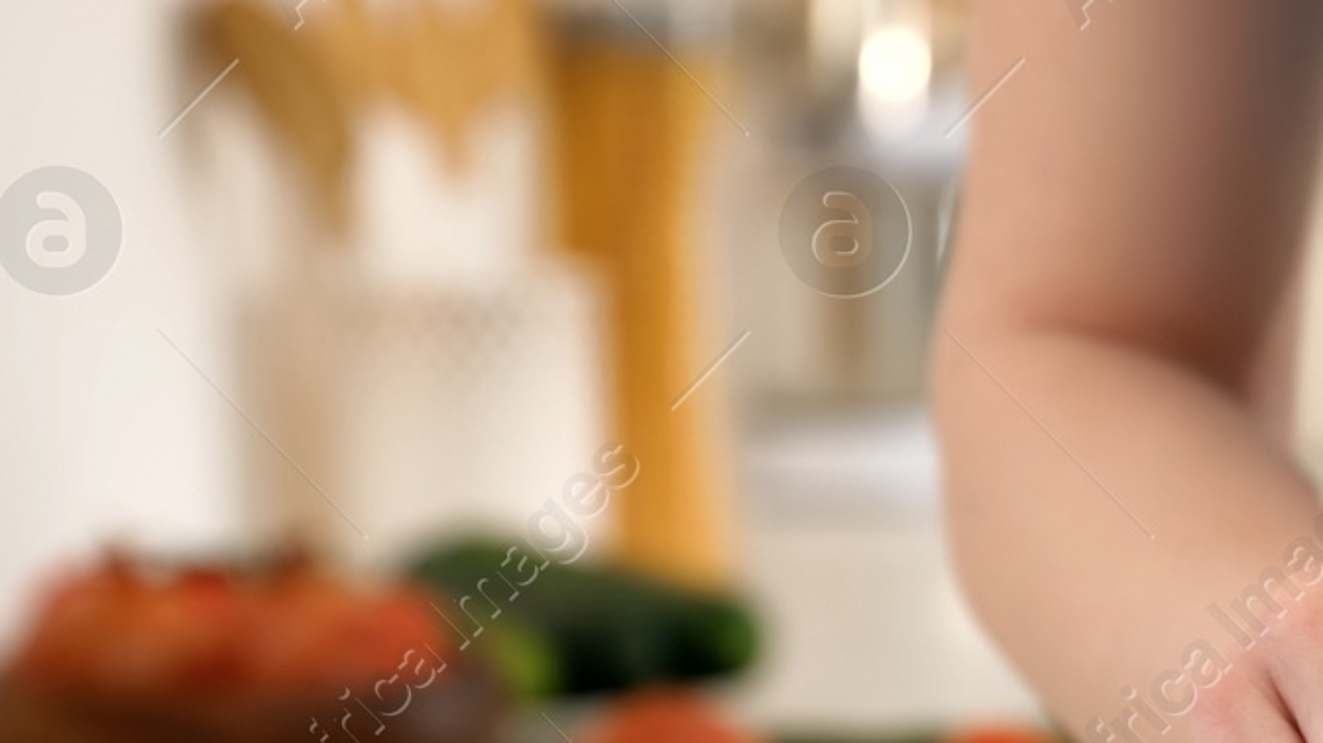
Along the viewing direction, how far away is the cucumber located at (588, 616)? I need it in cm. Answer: Its depth is about 150.3cm.
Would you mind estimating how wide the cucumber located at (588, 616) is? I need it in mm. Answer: I'd say 50mm.
